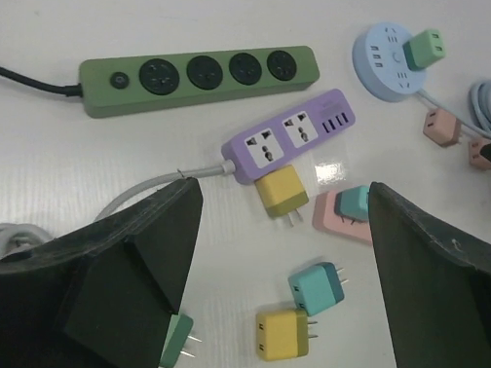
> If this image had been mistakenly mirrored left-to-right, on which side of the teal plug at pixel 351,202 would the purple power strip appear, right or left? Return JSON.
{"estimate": "right"}
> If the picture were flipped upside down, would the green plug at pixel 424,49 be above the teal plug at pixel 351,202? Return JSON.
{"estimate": "no"}
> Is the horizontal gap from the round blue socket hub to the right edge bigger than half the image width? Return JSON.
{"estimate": "no"}
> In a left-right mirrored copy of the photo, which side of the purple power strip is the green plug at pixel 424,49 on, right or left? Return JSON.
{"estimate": "left"}
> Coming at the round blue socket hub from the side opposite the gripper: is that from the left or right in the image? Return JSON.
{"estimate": "right"}
